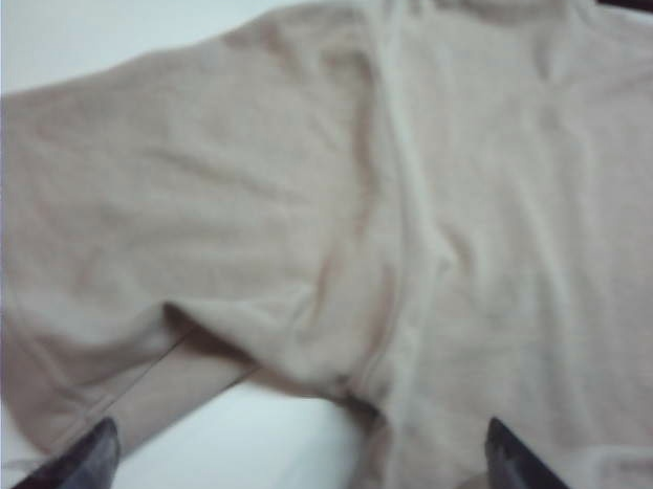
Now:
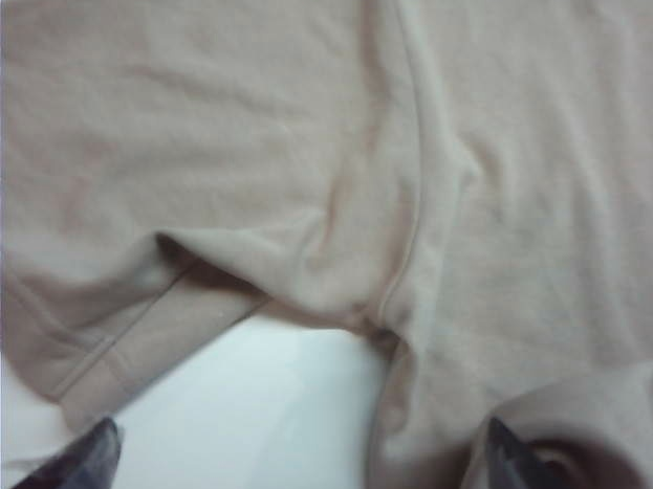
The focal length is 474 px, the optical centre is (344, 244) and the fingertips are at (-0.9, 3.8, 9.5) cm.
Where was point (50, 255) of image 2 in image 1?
[64, 316]
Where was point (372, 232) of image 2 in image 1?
[357, 311]
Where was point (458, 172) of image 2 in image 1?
[435, 259]
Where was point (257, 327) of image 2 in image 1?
[244, 393]
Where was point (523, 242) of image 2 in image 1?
[492, 326]
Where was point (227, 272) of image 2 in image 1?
[224, 341]
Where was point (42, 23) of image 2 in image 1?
[75, 106]
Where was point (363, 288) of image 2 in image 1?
[346, 361]
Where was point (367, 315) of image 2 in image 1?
[349, 387]
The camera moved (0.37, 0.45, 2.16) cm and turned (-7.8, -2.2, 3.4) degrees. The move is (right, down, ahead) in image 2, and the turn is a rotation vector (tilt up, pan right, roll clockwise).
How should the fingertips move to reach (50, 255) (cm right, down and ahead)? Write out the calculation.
Same point in image 1: (64, 316)
Lens distortion: small
Without the rotation = (64, 316) rotated by (7.8, 2.2, -3.4) degrees = (94, 265)
Parallax in x = 94 − 50 = 44 px
Pixels from centre = 94 − 344 = -250 px
Depth = (focal length × move right − pixels from centre × move ahead) / parallax = (474 × 0.37 − (-250) × 2.16) / 44 = (175.38 − (-540)) / 44 = 715.38 / 44 = 16.3 cm
Right of the camera ≈ -10.0 cm
Down from the camera ≈ 0.4 cm
From the fingertips = (right, down, depth) − fingertips = (-10.0, 0.4, 16.3) − (-0.9, 3.8, 9.5) = (-9.1, -3.4, 6.8) cm
Is that point where the fingertips would close? no
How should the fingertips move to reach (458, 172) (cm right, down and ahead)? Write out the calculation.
Same point in image 1: (435, 259)
Lens distortion: small
Without the rotation = (435, 259) rotated by (7.8, 2.2, -3.4) degrees = (453, 188)
Parallax in y = 188 − 172 = 16 px
Pixels from centre = 188 − 244 = -56 px
Depth = (focal length × move down − pixels from centre × move ahead) / parallax = (474 × 0.45 − (-56) × 2.16) / 16 = (213.3 − (-120.96)) / 16 = 334.26 / 16 = 20.9 cm
Right of the camera = (x − centre x) × depth / focal length = (458 − 344) × 20.9 / 474 = 5.0 cm
Down from the camera = (y − centre y) × depth / focal length = (172 − 244) × 20.9 / 474 = -3.2 cm
From the fingertips = (right, down, depth) − fingertips = (5.0, -3.2, 20.9) − (-0.9, 3.8, 9.5) = (5.9, -7.0, 11.4) cm
Is that point where the fingertips would close? no
